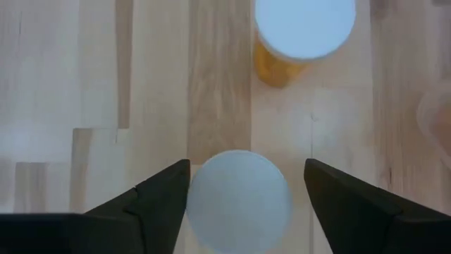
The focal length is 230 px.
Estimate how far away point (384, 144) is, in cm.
16.0
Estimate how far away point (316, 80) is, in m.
0.165
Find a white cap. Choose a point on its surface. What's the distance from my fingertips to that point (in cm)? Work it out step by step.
Where the fingertips would meet: pixel (248, 167), depth: about 10.9 cm
White cap: pixel (304, 27), depth: about 10.1 cm
Forward = object depth - fingertip depth = 10.1 - 10.9 = -0.8 cm
Right of the fingertips: about 2.4 cm
Down from the fingertips: about -6.3 cm
Straight-line distance = sqrt(forward^2 + right^2 + down^2) = sqrt((-0.8)^2 + 2.4^2 + (-6.3)^2) = 6.8 cm
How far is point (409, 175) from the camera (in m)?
0.158
